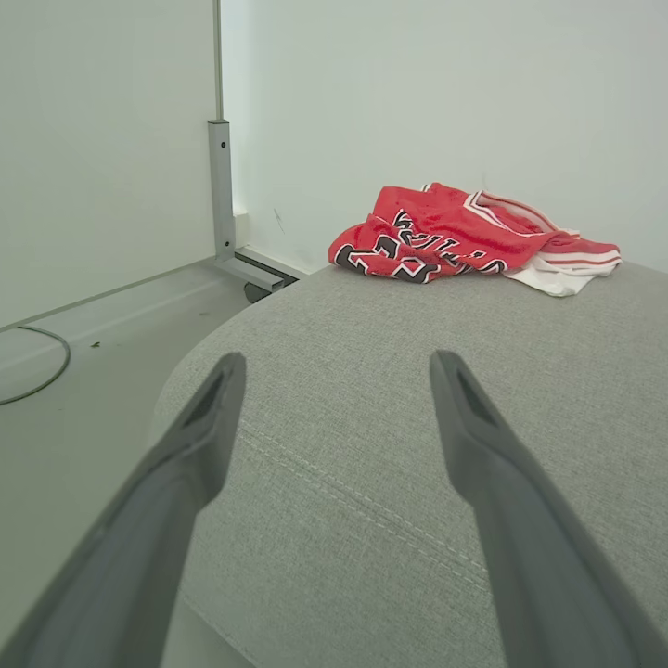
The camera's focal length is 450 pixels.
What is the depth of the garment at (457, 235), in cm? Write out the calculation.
Actual size: about 27.9 cm
Opposite edges: (354, 226), (618, 250)
Apparent size = sqrt((618 - 354)^2 + (250 - 226)^2) = 265 px
Depth = focal length * actual size / apparent size = 450 * 27.9 / 265 = 47.4 cm
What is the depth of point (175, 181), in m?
0.92
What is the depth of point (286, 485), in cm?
27.4
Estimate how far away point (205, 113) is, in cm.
91.7
